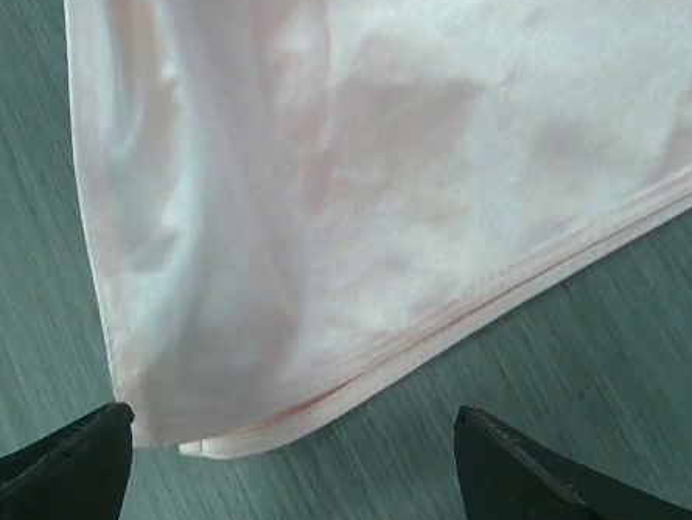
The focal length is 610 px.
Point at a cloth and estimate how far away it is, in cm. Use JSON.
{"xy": [335, 172], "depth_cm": 20.2}
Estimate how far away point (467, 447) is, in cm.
14.1
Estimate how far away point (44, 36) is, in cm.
23.6
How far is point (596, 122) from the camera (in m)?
0.181
